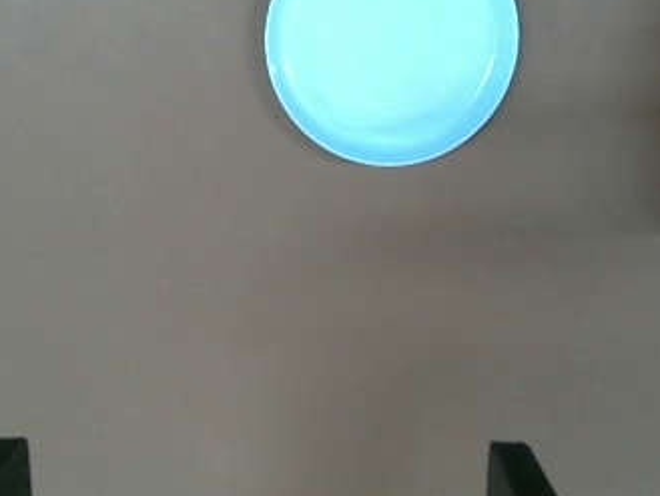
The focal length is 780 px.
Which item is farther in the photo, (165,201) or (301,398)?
(301,398)

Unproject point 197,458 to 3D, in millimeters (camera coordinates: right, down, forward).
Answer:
(-114, 179, 677)

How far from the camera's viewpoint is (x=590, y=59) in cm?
58.9

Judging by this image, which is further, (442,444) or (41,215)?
(442,444)

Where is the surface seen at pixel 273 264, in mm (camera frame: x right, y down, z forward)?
(-46, 12, 629)

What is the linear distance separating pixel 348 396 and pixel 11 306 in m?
0.29

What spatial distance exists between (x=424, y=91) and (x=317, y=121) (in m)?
0.08

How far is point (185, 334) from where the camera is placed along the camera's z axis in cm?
64.4

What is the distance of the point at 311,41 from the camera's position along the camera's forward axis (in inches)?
22.65

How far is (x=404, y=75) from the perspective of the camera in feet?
1.92

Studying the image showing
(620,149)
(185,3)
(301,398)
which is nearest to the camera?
(185,3)

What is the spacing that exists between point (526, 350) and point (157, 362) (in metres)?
0.31

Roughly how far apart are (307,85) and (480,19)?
0.451 feet

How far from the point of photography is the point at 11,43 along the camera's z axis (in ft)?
1.88

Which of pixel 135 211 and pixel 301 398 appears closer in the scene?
pixel 135 211

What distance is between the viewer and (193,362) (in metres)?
0.65

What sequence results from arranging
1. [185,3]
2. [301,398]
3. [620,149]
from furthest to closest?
[301,398], [620,149], [185,3]

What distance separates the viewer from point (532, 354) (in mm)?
658

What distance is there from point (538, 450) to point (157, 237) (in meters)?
0.37

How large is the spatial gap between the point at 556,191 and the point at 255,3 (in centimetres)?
27.7

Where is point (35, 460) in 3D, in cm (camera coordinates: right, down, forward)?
(-25.4, 18.2, 67.3)

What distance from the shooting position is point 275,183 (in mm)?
609

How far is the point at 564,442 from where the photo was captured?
0.68m
